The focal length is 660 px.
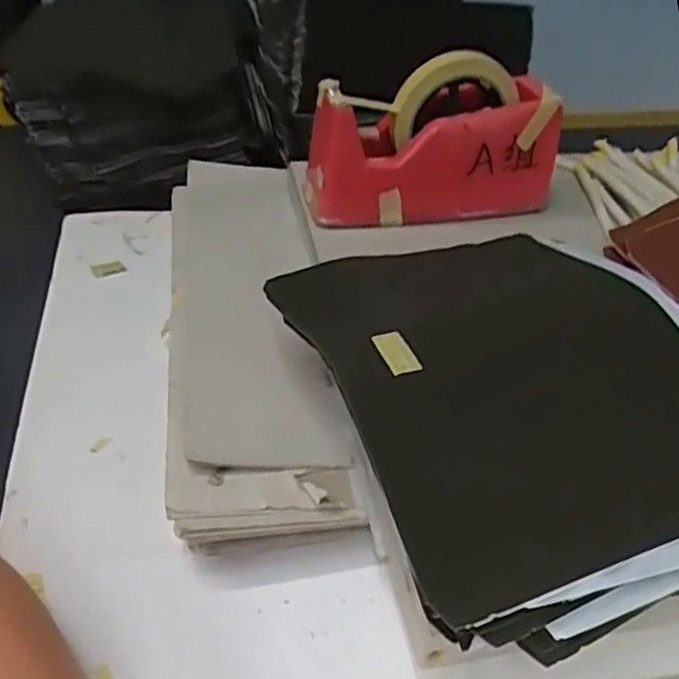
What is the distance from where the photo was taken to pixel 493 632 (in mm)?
278

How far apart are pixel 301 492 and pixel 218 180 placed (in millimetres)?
353

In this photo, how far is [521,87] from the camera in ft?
1.702

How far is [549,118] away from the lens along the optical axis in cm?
51.2

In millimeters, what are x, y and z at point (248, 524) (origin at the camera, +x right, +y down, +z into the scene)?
(-49, 99, 354)

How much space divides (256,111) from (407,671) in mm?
517

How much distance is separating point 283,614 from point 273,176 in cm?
40.7

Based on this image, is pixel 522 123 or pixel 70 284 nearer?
pixel 522 123

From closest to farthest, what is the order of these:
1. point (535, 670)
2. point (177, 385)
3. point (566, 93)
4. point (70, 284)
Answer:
1. point (535, 670)
2. point (177, 385)
3. point (70, 284)
4. point (566, 93)

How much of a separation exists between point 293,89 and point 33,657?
0.515 metres

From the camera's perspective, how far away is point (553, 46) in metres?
0.674

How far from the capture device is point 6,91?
0.555m

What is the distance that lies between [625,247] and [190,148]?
0.390 m

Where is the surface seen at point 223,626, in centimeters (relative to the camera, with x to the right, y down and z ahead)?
(-6.2, 15.2, 34.9)

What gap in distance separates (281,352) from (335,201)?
0.491ft

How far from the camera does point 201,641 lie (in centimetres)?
34.3

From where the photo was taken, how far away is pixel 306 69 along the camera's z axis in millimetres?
614

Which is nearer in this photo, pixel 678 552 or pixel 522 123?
pixel 678 552

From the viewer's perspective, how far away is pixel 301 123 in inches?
25.25

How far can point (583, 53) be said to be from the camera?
70.5 cm

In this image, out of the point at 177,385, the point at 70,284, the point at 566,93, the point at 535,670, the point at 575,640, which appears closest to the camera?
the point at 575,640

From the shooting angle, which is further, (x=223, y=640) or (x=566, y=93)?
(x=566, y=93)

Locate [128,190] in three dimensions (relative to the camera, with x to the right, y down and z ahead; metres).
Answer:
(-0.200, -0.142, 0.626)
